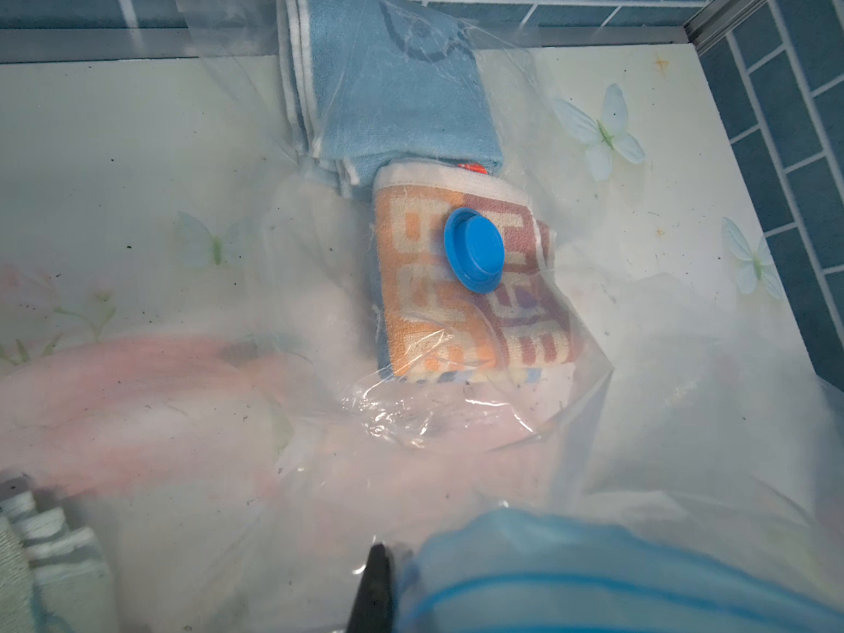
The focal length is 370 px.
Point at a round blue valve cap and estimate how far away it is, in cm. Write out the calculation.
Position in the image: (472, 233)
Endpoints: (467, 208), (482, 293)
Size in pixels = √((482 − 467)² + (293 − 208)²) = 86 px
True size ≈ 5.4 cm
Distance from the camera = focal length × true size ÷ size in pixels = 370 × 5.4 ÷ 86 = 23.2 cm
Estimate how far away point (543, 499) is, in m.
0.27
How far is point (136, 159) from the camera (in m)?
0.21
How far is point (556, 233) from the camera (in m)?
0.31
